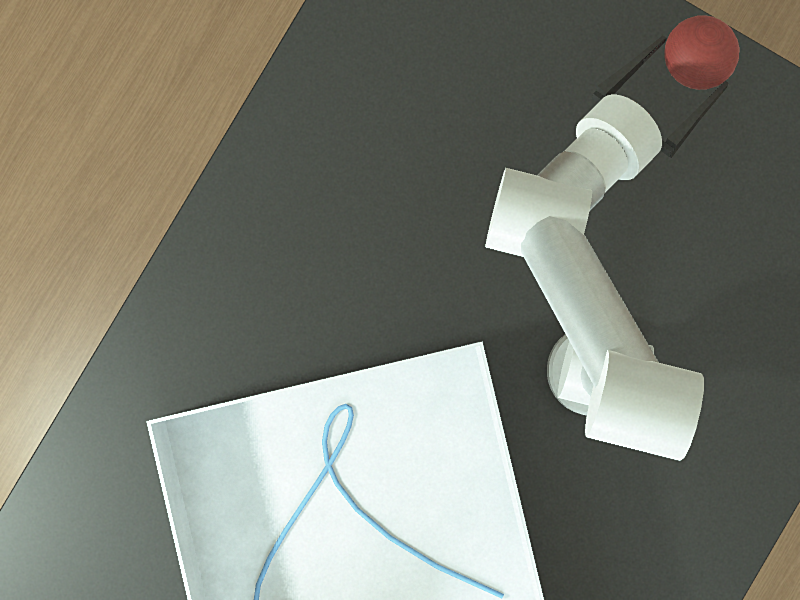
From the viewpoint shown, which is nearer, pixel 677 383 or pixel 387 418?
pixel 677 383

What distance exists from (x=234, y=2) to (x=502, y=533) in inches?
51.68

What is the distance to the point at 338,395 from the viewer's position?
205.0 cm

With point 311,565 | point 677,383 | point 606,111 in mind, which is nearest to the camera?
point 677,383

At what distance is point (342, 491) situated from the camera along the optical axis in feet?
6.691

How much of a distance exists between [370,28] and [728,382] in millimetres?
622

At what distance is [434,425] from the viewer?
2.048 m

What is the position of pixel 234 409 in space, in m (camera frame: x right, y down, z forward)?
(-0.203, 0.135, 2.049)

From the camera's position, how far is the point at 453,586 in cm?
204.2

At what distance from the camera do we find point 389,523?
80.49 inches

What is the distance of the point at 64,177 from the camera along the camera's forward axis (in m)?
2.970

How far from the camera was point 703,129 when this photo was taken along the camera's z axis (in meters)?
2.064

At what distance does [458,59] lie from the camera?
6.779 feet

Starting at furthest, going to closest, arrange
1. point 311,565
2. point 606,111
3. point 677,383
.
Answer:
point 311,565
point 606,111
point 677,383

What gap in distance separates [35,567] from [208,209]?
0.488 meters

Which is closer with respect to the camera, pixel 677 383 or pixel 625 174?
pixel 677 383

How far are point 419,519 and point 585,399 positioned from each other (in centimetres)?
28.9

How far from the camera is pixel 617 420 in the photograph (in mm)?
1526

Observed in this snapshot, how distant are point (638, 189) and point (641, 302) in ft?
0.459

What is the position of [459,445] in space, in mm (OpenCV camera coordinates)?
(73, 179, 2048)

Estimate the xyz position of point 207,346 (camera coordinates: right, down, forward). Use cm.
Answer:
(-23.7, 5.7, 205.4)

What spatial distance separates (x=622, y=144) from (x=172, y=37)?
1.441m
